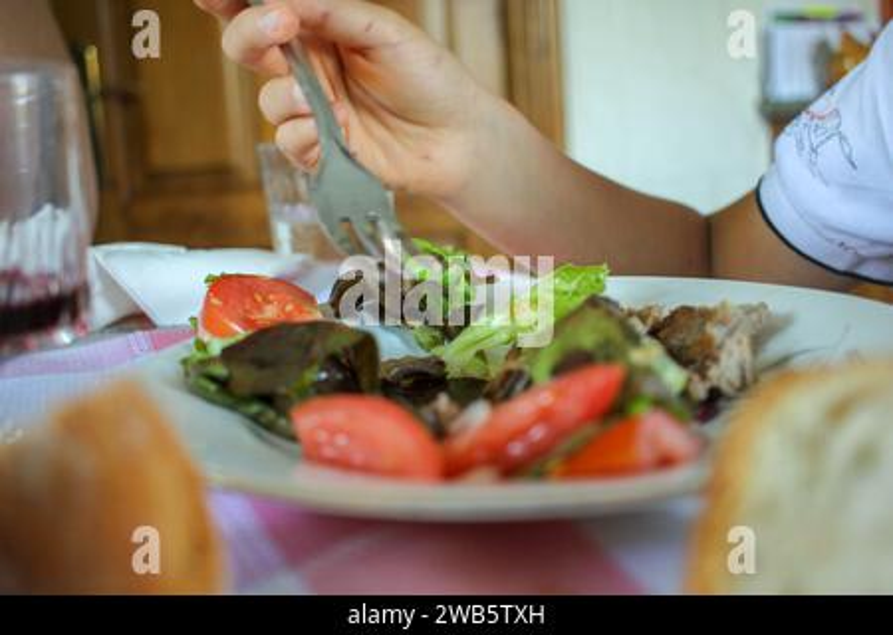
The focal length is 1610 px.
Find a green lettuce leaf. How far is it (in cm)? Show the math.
Pixel: (520, 322)
Edge pixels: (447, 370), (604, 266)
Span in pixels = sqrt((604 - 447)^2 + (370 - 266)^2) = 188 px
Actual span: about 7.3 cm
Depth = focal length * actual span / span in pixels = 1610 * 7.3 / 188 = 62.5 cm
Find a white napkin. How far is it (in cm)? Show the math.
Pixel: (183, 278)
Edge pixels: (92, 286), (336, 266)
Span in pixels = sqrt((336 - 92)^2 + (286 - 266)^2) = 245 px
Actual span: about 12.2 cm
Depth = focal length * actual span / span in pixels = 1610 * 12.2 / 245 = 80.2 cm
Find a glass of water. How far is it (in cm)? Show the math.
Pixel: (292, 209)
Edge pixels: (264, 143), (316, 258)
Span in pixels = sqrt((316 - 264)^2 + (258 - 143)^2) = 126 px
Actual span: about 8.0 cm
Depth = focal length * actual span / span in pixels = 1610 * 8.0 / 126 = 102.2 cm
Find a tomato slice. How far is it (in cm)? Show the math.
Pixel: (536, 421)
Edge pixels: (447, 469), (626, 374)
Span in pixels = sqrt((626 - 447)^2 + (469 - 374)^2) = 203 px
Actual span: about 5.7 cm
Depth = focal length * actual span / span in pixels = 1610 * 5.7 / 203 = 45.2 cm
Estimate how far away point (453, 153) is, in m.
0.847
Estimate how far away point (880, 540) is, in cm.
41.3
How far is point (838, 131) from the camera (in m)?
0.811
